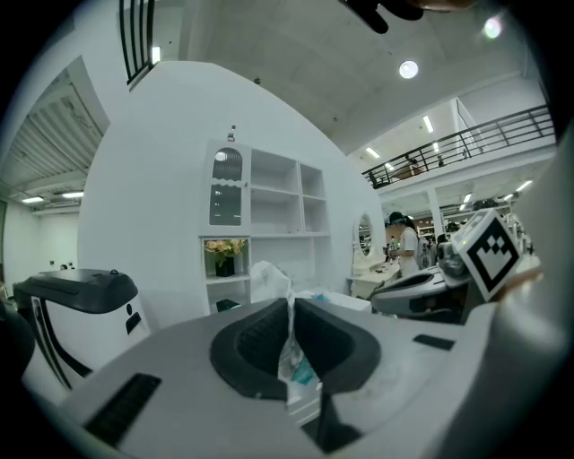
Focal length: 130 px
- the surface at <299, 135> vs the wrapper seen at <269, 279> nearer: wrapper seen at <269, 279>
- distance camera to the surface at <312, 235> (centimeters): 104.1
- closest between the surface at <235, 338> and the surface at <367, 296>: surface at <235, 338>
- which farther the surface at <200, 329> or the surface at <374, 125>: surface at <374, 125>
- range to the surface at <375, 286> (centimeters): 124.0
